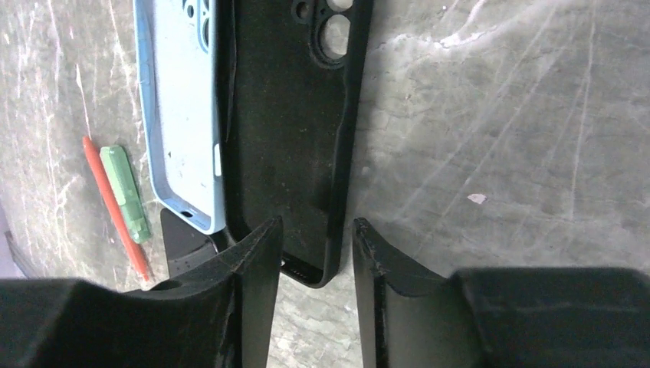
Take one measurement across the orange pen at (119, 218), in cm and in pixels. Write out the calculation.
Physical size ~ 14.2 cm
Edges: (84, 136), (146, 280)
Size in pixels = sqrt((146 - 84)**2 + (280 - 136)**2) = 157 px
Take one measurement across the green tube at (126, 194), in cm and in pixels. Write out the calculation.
Physical size ~ 8.3 cm
Edges: (109, 146), (143, 241)
Size in pixels = sqrt((143 - 109)**2 + (241 - 146)**2) = 101 px
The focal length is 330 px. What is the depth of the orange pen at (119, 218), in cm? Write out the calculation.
Depth = focal length * physical size / size in pixels = 330 * 14.2 / 157 = 29.8 cm
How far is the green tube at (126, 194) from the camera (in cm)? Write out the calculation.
Depth = focal length * physical size / size in pixels = 330 * 8.3 / 101 = 27.1 cm
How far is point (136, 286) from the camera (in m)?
0.343
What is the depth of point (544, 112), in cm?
10.1
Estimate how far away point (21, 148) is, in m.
0.461
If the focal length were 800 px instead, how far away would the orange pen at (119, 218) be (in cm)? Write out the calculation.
Depth = focal length * physical size / size in pixels = 800 * 14.2 / 157 = 72.4 cm
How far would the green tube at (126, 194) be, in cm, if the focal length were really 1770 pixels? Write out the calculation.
Depth = focal length * physical size / size in pixels = 1770 * 8.3 / 101 = 145.5 cm
